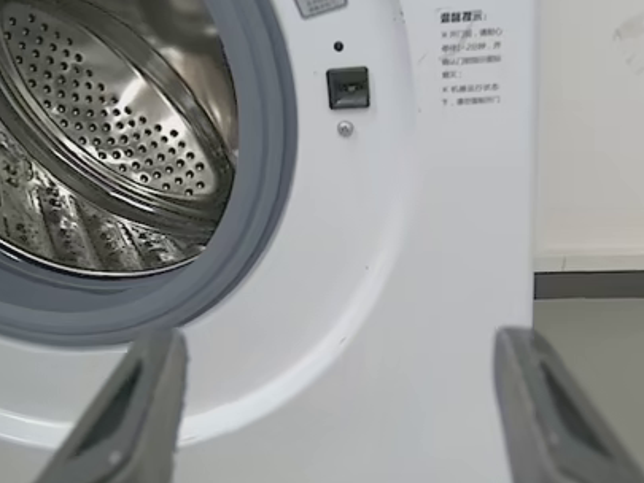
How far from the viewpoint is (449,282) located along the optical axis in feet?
1.505

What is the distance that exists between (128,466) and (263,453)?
473 mm

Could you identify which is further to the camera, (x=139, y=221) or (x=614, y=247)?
(x=614, y=247)

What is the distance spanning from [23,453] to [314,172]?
32.0 centimetres

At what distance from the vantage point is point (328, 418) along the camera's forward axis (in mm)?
520

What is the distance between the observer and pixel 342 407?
1.687ft

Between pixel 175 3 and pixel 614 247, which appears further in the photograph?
pixel 614 247

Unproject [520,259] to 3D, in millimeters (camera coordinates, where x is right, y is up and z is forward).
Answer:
(111, -11, 445)

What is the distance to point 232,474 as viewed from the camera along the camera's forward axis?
1.833ft

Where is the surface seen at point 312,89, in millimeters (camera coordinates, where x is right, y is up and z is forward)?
(-6, 83, 442)

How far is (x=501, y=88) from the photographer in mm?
404

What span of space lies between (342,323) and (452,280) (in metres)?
0.079

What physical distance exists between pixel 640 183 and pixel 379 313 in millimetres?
675

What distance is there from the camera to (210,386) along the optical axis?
54.3 cm

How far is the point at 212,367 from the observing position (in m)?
0.537

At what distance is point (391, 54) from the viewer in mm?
420

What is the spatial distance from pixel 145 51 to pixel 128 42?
0.065 ft

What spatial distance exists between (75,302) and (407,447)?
0.831ft

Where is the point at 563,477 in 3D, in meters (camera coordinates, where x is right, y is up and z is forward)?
(0.026, -0.026, 0.084)

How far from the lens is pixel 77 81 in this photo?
85.3 centimetres

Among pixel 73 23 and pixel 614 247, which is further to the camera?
pixel 614 247
